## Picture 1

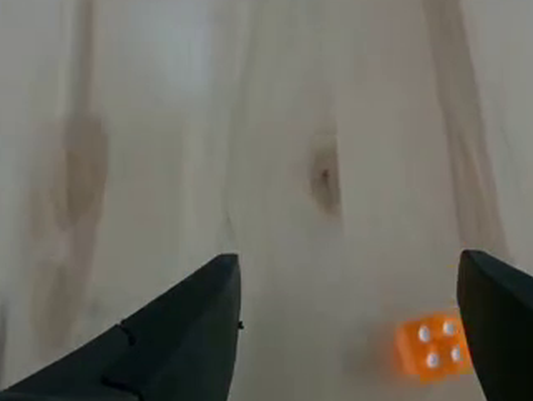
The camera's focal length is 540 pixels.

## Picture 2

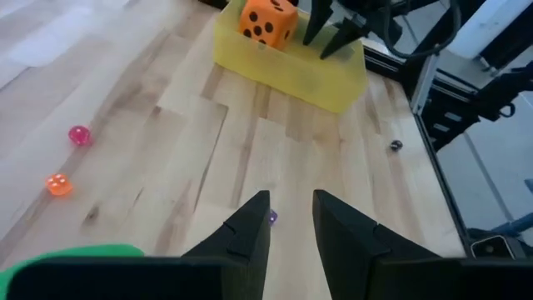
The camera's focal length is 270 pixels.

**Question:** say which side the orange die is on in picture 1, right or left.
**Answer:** right

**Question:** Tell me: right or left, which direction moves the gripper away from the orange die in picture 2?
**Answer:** right

